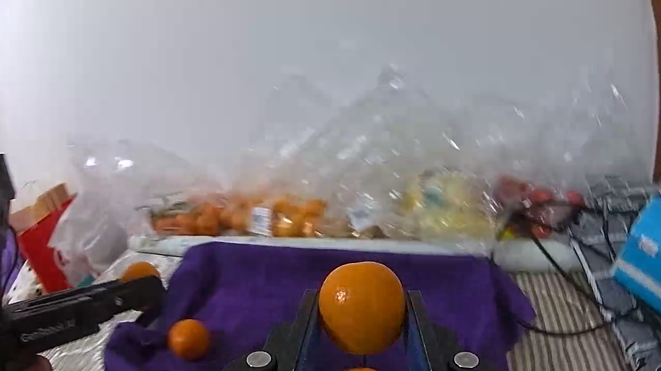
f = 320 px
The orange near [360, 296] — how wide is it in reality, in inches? I'd estimate 1.2 in.
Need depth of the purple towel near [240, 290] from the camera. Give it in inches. Approximately 13.3 in.
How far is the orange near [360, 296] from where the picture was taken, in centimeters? 10.3 cm or so.
